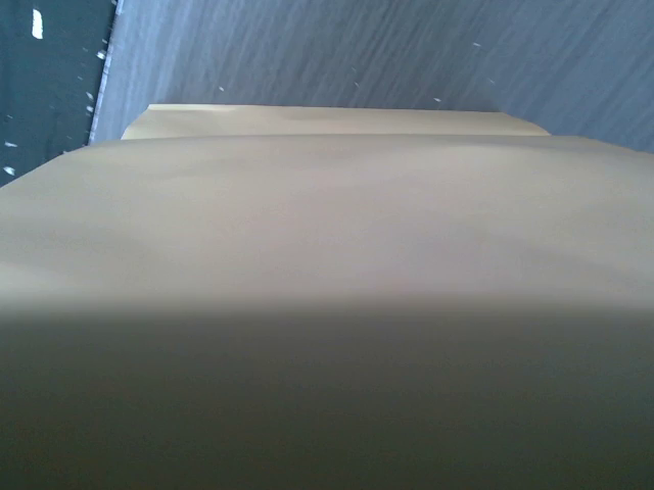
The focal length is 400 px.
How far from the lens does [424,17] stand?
0.211 m

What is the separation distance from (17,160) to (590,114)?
1.152ft

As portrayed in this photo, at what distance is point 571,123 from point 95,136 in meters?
0.292

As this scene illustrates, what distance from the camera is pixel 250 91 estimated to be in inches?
8.83

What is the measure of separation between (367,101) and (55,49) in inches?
6.54

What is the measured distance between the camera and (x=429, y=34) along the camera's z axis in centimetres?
21.6

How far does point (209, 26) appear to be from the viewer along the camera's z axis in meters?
0.204

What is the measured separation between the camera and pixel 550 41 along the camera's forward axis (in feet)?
0.734

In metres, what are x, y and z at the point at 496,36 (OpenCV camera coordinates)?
(0.093, -0.116, 0.220)

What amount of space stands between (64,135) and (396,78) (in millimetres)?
193

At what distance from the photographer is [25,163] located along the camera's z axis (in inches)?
9.23

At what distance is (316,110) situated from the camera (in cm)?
22.8

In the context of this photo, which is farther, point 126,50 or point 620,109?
point 620,109

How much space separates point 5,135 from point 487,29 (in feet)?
0.905

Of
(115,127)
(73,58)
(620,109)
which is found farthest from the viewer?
(620,109)

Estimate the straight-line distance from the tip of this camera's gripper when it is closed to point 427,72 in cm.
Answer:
15.2

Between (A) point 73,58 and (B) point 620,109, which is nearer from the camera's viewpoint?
(A) point 73,58

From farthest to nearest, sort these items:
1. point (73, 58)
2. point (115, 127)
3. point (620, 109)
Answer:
point (620, 109), point (115, 127), point (73, 58)

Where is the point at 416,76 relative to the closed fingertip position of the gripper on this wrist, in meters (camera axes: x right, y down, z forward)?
(0.053, -0.114, 0.078)

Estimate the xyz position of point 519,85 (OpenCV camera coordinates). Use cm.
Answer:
(11.4, -9.5, 23.7)

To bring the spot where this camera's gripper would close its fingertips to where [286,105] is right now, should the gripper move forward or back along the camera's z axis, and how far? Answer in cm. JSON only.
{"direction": "forward", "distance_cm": 8.2}

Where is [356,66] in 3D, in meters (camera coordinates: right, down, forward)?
(0.015, -0.099, 0.222)

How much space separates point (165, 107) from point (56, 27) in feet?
0.196

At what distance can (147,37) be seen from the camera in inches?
8.02

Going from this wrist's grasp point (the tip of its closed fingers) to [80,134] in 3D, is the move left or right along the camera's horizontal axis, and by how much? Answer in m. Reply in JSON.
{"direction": "left", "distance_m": 0.140}

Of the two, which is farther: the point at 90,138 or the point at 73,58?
the point at 90,138

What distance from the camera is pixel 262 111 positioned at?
8.73 inches
